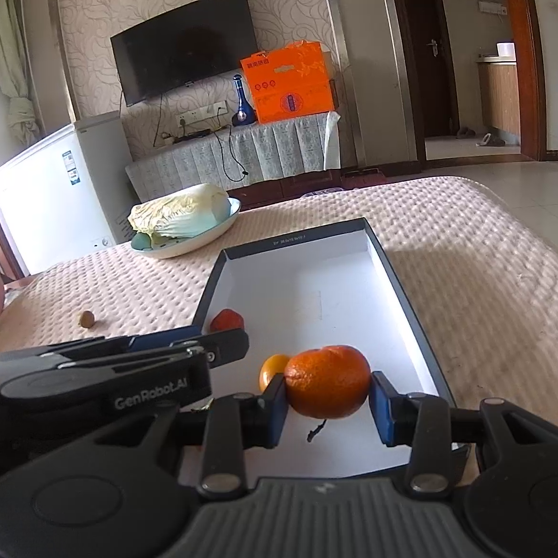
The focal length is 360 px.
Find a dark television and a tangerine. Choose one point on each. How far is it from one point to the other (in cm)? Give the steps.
Dark television: at (200, 39), depth ≈ 161.2 cm
Tangerine: at (327, 380), depth ≈ 12.7 cm
Offset in the image plane ≈ 171.4 cm
Depth offset = 161.2 − 12.7 = 148.5 cm
Distance = √(offset in the image plane² + depth offset²) = √(171.4² + 148.5²) = 226.8 cm
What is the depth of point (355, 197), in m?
0.59
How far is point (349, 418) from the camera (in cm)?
22.6
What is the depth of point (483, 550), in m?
0.04
